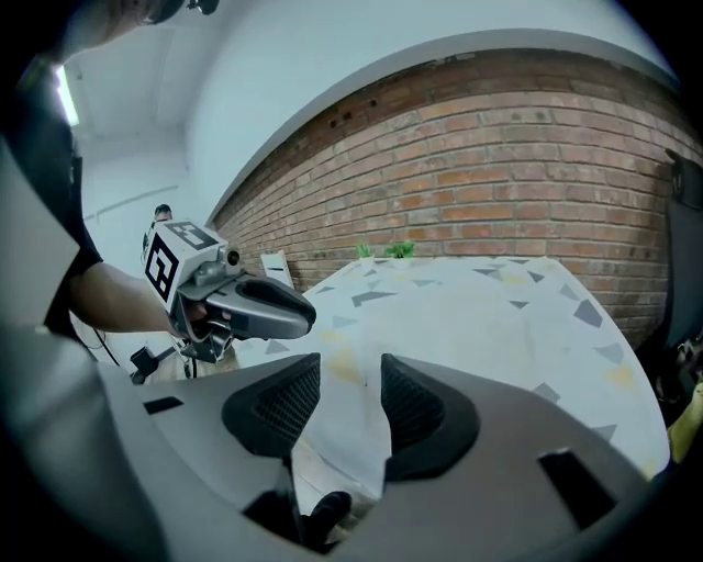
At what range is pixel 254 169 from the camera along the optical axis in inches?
36.92

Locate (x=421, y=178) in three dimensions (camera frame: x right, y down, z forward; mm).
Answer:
(230, -338, 492)

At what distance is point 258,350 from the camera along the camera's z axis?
0.314 m

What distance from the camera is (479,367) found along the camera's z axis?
173 mm

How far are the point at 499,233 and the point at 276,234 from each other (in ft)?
3.981

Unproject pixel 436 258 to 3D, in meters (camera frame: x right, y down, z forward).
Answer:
(0.307, -0.071, 0.574)

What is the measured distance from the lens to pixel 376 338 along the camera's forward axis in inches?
11.21

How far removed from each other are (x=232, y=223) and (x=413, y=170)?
177.8 cm

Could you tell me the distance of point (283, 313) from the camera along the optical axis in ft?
0.483

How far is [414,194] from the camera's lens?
529 mm

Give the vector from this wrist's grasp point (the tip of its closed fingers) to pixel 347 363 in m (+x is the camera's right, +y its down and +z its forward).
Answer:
(-0.002, 0.083, 0.138)

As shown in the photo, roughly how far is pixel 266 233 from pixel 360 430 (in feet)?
4.294

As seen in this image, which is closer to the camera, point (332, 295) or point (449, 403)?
point (449, 403)

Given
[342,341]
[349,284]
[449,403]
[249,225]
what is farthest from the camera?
[249,225]

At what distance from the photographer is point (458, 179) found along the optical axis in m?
0.430

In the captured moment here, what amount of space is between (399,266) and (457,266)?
0.190 meters

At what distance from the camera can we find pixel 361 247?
625mm

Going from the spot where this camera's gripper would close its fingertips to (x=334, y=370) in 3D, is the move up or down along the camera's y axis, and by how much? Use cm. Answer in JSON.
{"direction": "down", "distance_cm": 9.1}

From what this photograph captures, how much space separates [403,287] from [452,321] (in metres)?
0.183

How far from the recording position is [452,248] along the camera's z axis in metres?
0.535

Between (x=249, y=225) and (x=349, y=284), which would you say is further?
(x=249, y=225)

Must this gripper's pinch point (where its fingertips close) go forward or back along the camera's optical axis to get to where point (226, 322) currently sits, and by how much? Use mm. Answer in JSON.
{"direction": "forward", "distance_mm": 33}

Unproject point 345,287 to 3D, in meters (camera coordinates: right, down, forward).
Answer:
(-0.026, 0.030, 0.532)

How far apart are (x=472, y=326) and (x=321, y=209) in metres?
0.773

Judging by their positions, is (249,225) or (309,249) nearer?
(309,249)

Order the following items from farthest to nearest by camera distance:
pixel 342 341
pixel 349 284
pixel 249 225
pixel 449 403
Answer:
pixel 249 225
pixel 349 284
pixel 342 341
pixel 449 403

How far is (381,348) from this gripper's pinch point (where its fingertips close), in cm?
17.4
